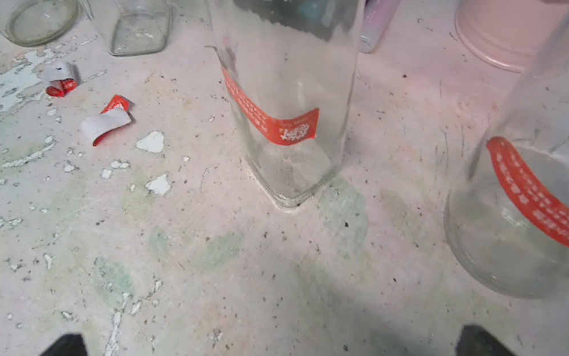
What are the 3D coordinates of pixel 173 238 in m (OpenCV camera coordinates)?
(-0.072, 0.035, 0.249)

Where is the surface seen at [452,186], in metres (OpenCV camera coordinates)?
(0.110, 0.003, 0.262)

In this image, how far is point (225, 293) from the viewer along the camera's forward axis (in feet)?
0.766

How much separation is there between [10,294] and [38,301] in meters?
0.020

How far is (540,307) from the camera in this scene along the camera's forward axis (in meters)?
0.227

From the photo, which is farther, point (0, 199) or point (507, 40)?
point (507, 40)

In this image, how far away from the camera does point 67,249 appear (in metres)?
0.247

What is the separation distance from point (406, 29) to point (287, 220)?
19.3 cm

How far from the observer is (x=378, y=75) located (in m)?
0.305

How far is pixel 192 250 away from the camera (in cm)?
24.5

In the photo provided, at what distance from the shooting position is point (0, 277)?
240 millimetres

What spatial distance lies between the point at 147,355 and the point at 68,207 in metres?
0.110

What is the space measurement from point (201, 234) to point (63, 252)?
9.1 centimetres

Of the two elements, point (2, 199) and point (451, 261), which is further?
point (2, 199)

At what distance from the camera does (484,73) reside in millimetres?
303

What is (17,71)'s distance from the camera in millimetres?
321

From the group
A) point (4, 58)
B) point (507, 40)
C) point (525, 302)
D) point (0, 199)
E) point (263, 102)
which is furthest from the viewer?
point (4, 58)

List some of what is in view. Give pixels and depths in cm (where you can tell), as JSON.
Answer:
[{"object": "square bottle", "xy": [289, 8]}, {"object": "red label", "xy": [272, 121], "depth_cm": 17.8}]
